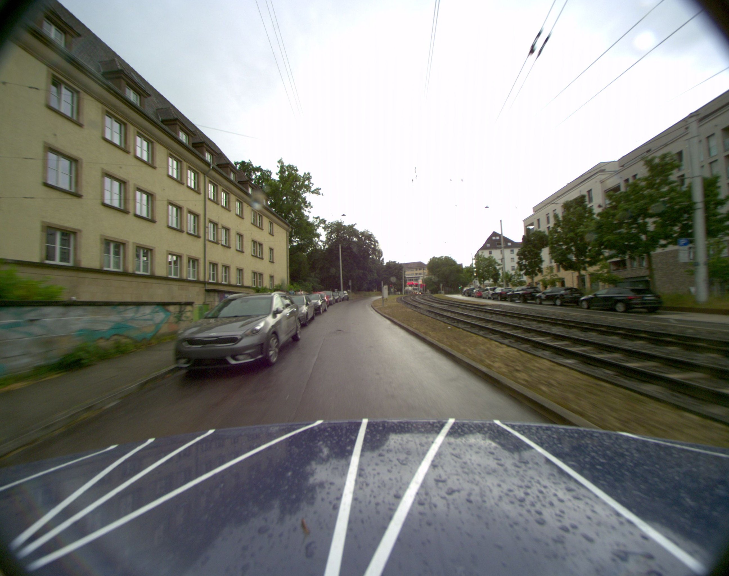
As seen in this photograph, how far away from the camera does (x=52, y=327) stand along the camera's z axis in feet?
15.7

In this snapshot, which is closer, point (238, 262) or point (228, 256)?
point (228, 256)

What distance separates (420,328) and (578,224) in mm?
21789

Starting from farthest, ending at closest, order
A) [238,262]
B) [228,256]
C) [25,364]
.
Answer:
[238,262]
[228,256]
[25,364]

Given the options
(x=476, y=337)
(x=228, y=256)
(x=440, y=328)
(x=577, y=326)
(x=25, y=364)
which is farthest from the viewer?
(x=228, y=256)

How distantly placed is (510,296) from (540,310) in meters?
13.0

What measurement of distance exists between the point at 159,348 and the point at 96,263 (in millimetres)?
11674

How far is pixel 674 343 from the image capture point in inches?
282

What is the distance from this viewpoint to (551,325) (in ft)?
32.3

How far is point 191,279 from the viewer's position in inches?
832

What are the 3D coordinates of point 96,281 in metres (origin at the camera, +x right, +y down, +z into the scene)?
(-14.82, -0.54, 14.07)

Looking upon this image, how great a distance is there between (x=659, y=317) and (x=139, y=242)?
29.7m

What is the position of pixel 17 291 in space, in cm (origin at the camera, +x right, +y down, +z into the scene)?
(-652, 1, 479)

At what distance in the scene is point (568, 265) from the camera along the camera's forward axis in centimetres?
2374

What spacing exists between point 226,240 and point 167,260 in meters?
7.75

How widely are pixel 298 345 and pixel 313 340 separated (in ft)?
2.91

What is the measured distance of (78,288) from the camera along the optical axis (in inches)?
523

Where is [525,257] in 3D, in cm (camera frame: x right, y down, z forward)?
(1857, -392, 2984)

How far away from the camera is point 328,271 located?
5785 centimetres

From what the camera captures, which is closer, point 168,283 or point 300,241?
point 168,283

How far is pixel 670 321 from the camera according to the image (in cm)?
1145

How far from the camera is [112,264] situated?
1515cm
